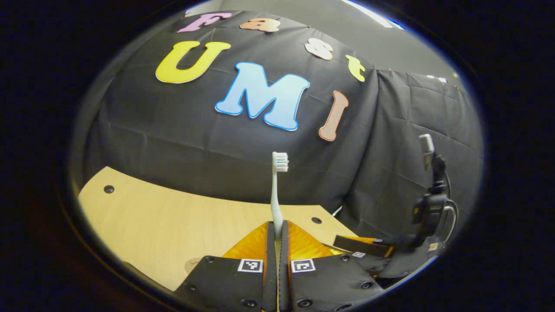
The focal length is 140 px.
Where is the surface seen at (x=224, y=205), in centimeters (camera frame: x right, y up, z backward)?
(-22.4, -22.1, -53.4)

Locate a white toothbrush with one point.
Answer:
(276, 191)

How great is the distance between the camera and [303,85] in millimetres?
618

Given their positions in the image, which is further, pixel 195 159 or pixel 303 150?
pixel 303 150

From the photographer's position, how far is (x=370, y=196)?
792mm

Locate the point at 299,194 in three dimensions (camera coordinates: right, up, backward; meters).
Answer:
(0.142, -0.245, -0.817)

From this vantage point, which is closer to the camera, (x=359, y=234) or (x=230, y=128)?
(x=230, y=128)

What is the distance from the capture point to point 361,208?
0.817 m

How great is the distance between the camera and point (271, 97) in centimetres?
59.1

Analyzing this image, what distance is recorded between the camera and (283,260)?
6.2 centimetres

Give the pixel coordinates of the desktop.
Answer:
(147, 221)

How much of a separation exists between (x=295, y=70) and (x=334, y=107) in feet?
1.088

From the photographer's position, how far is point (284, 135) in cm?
66.3

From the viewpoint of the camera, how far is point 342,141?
811 mm

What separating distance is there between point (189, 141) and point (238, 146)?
9.04 inches

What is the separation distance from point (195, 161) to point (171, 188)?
0.743 ft

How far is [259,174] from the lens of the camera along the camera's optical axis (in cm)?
68.2

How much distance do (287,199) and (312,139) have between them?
426 mm
